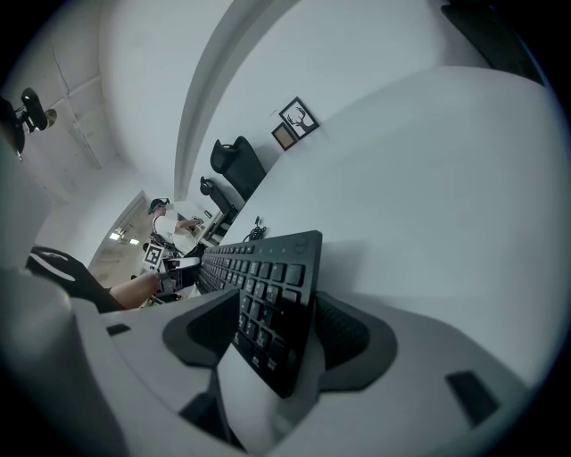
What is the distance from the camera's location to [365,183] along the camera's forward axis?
0.456 feet

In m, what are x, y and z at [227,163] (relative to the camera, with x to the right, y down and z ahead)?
(-0.413, -0.472, 0.918)

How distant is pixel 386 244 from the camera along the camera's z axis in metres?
0.090

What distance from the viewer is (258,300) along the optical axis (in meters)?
0.113

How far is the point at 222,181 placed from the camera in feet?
4.339

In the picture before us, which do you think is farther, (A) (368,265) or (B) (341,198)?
(B) (341,198)

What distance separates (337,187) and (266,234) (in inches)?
5.76

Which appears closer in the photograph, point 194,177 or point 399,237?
point 399,237

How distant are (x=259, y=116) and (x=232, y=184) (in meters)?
0.601

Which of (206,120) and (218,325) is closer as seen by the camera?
(218,325)

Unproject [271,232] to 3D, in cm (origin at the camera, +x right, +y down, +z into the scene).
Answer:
(-2.1, 1.0, 23.9)

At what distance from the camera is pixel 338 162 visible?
0.213 meters

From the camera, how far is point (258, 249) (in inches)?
5.46

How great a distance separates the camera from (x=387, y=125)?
0.165 m

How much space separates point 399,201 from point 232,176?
3.741 ft

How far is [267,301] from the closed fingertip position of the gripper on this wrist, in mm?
13

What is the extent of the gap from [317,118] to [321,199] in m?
0.698

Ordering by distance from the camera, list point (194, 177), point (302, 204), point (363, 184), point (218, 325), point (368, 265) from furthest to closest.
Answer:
point (194, 177) > point (302, 204) > point (363, 184) > point (368, 265) > point (218, 325)

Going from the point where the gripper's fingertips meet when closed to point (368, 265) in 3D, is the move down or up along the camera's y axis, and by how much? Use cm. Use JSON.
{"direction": "up", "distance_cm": 2.3}

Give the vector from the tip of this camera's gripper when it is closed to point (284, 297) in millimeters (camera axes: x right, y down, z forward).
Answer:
(8, 3, -6)

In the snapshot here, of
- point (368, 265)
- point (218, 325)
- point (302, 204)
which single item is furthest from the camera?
point (302, 204)

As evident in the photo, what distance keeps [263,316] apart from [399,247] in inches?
4.78

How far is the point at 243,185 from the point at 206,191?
66.6cm

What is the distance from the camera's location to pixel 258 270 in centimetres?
12.7

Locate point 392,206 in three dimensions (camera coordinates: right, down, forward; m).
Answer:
(0.096, -0.018, 0.100)

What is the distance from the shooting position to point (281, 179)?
16.13 inches

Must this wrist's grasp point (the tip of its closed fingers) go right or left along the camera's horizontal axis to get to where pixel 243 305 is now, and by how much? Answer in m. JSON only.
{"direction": "left", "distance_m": 0.033}
